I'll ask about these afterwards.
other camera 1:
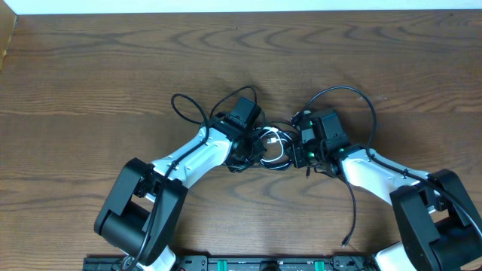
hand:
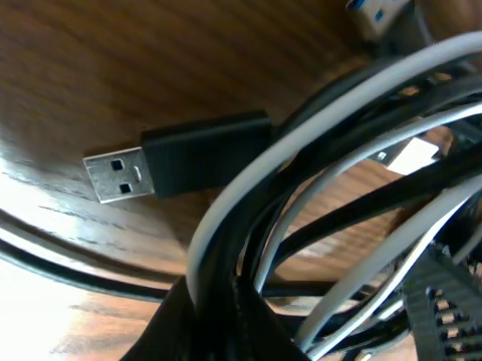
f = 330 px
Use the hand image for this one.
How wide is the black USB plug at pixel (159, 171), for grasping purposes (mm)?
17
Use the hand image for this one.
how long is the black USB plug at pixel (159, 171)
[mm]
45
